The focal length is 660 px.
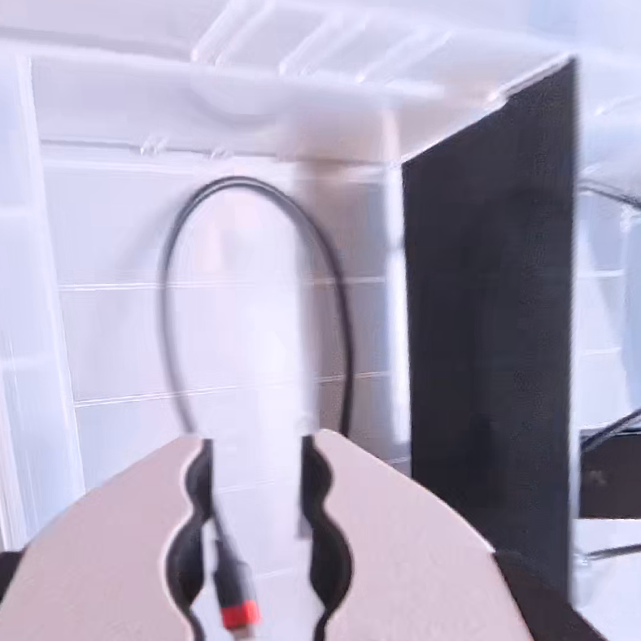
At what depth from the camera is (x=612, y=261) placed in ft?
1.074

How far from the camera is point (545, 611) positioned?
8.1 cm

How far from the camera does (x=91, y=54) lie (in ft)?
0.523

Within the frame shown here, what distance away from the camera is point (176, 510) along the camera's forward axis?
97 millimetres

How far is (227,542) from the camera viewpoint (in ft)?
0.714

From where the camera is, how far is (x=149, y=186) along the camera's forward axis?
8.50 inches
